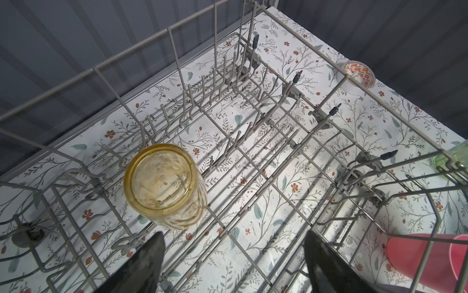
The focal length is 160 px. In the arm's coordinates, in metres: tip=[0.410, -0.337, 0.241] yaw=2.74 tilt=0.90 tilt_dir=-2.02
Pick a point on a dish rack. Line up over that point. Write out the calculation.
Dish rack: at (348, 211)
Spot straight below the gripper: (225, 232)
Error right in the picture: about 0.246 m
Error up in the picture: about 0.034 m
Picture right, in the arm's axes = (cos(yaw), sin(yaw)) = (cos(2.74), sin(2.74)) = (-0.920, 0.391)
Picture up, in the arm's axes = (-sin(yaw), cos(yaw)) = (-0.391, -0.920)
Move = error right * picture right + error up * picture up = 0.246 * (-0.920, 0.391) + 0.034 * (-0.391, -0.920) = (-0.240, 0.065) m
Target = tip + move = (0.410, -0.337) + (-0.240, 0.065) = (0.170, -0.272) m
Length of the move = sqrt((-0.240)^2 + 0.065^2) = 0.249 m
Lined up already (within 0.02 m)? 0.249 >= 0.02, so no
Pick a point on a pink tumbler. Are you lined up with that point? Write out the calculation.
Pink tumbler: at (405, 250)
Spot straight below the gripper: (225, 232)
Error right in the picture: about 0.298 m
Error up in the picture: about -0.028 m
Picture right, in the arm's axes = (cos(yaw), sin(yaw)) = (cos(2.74), sin(2.74)) = (-0.920, 0.391)
Picture up, in the arm's axes = (-sin(yaw), cos(yaw)) = (-0.391, -0.920)
Move = error right * picture right + error up * picture up = 0.298 * (-0.920, 0.391) + (-0.028) * (-0.391, -0.920) = (-0.263, 0.142) m
Target = tip + move = (0.410, -0.337) + (-0.263, 0.142) = (0.147, -0.195) m
Length of the move = sqrt((-0.263)^2 + 0.142^2) = 0.299 m
Lined up (within 0.02 m)? 0.299 >= 0.02, so no
